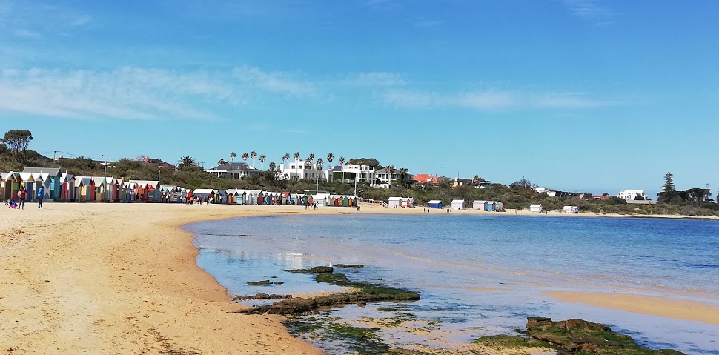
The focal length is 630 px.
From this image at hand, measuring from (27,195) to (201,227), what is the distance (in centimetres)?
2153

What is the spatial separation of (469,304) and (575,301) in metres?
3.71

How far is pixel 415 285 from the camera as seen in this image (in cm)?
1818

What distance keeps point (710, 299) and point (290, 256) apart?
14.0 meters

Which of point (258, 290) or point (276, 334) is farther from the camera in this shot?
point (258, 290)

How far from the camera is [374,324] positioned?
1214 cm

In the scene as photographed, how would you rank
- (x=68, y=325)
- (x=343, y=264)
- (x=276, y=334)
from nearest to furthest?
(x=68, y=325), (x=276, y=334), (x=343, y=264)

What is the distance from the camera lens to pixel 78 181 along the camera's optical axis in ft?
202

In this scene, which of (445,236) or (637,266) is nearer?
(637,266)

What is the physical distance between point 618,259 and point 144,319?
2832 cm

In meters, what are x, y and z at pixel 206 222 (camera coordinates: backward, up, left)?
(-47.51, -3.49, 11.76)

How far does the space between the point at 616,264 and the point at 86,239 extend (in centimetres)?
2279

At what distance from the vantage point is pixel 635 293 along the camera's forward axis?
19.7m

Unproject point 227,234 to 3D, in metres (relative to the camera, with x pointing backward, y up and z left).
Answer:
(-36.56, -3.37, 7.76)

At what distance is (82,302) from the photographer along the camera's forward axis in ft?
34.7

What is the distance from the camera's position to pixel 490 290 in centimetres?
1810

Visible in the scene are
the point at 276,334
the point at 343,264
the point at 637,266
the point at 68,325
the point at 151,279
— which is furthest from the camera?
the point at 637,266

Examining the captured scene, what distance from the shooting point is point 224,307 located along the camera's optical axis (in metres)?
12.5

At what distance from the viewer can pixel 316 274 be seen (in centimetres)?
1931

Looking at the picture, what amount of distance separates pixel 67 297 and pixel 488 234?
44.1 m

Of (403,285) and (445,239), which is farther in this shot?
(445,239)

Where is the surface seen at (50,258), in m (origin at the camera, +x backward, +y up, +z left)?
(-15.86, -2.14, 8.12)

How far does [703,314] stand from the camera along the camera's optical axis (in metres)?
16.1
